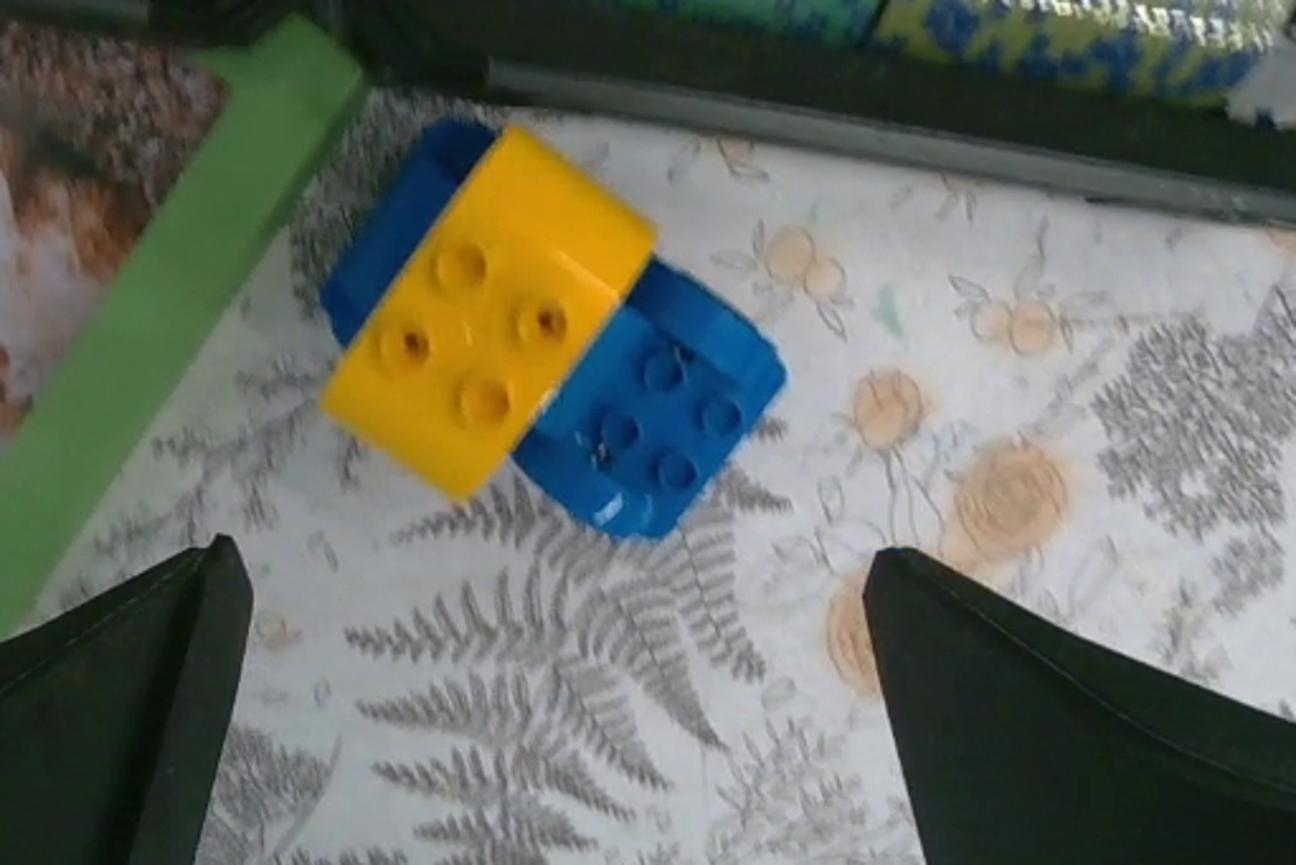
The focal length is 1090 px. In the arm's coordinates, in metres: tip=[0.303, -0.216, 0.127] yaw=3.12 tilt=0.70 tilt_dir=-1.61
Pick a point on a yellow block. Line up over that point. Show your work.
Yellow block: pixel (526, 265)
Going straight down, the gripper lands at: (556, 441)
Offset right in the image ~ -0.005 m
Offset up in the image ~ 0.039 m
Image right, in the arm's axes = (cos(yaw), sin(yaw)) = (cos(3.12), sin(3.12)) = (-1.000, 0.022)
Image up, in the arm's axes = (-sin(yaw), cos(yaw)) = (-0.022, -1.000)
Move = offset right * image right + offset up * image up = -0.005 * (-1.000, 0.022) + 0.039 * (-0.022, -1.000) = (0.004, -0.039) m
Goal = tip + move = (0.303, -0.216) + (0.004, -0.039) = (0.307, -0.255) m
Length of the move = sqrt(0.004**2 + (-0.039)**2) = 0.039 m
Lined up already (within 0.02 m)? 0.039 >= 0.02, so no
